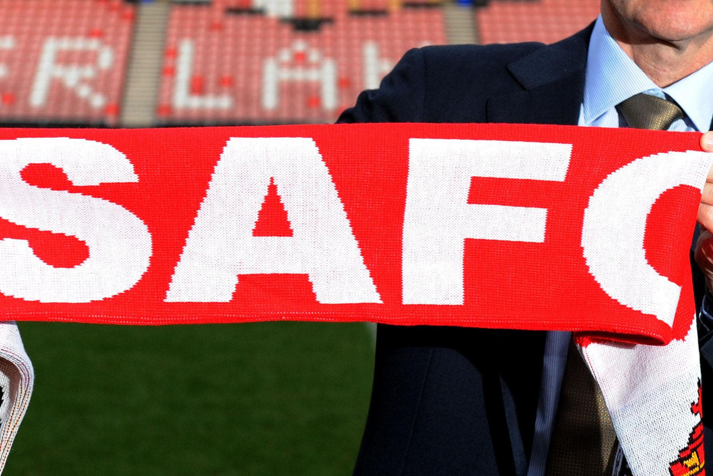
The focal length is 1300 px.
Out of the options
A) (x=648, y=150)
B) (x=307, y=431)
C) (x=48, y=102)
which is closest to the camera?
(x=648, y=150)

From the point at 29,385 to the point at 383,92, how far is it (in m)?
0.59

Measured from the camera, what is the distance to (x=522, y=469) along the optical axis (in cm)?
149

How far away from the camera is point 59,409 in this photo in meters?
5.57

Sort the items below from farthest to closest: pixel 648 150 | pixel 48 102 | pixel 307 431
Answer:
1. pixel 48 102
2. pixel 307 431
3. pixel 648 150

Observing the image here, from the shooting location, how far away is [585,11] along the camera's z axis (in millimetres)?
24585

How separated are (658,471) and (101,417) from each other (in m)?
4.29

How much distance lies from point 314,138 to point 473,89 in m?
0.22

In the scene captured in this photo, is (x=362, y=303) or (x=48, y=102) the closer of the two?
(x=362, y=303)

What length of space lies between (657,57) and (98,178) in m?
0.70

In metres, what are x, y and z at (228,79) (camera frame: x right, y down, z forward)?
(-2.17, -2.72, 22.51)

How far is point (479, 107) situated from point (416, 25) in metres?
22.7

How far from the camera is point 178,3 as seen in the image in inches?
969

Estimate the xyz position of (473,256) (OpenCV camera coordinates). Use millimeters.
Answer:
(142, 23, 1578)

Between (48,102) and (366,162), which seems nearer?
(366,162)

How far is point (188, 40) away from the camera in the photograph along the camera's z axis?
929 inches

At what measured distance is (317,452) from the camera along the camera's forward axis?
4.96m

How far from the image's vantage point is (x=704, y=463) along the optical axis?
144cm

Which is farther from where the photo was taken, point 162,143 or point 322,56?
point 322,56

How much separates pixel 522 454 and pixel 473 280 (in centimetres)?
22

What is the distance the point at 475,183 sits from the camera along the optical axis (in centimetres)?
157

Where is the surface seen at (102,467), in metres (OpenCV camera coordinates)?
(-0.91, 0.82, 4.78)

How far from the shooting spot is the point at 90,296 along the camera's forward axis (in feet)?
5.48
